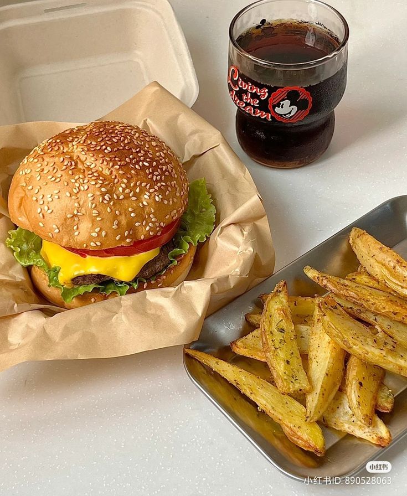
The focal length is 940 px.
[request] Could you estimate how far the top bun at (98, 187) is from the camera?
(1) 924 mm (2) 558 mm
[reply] 2
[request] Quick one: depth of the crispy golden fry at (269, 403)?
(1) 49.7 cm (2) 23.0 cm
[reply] 1
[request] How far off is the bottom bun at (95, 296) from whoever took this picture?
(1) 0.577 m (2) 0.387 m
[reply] 1
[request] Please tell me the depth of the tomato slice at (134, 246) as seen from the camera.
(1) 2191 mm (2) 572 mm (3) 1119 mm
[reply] 2
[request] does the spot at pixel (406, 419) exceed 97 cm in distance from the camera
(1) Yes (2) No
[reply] 2
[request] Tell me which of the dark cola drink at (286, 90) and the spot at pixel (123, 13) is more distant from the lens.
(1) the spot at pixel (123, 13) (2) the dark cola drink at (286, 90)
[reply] 1
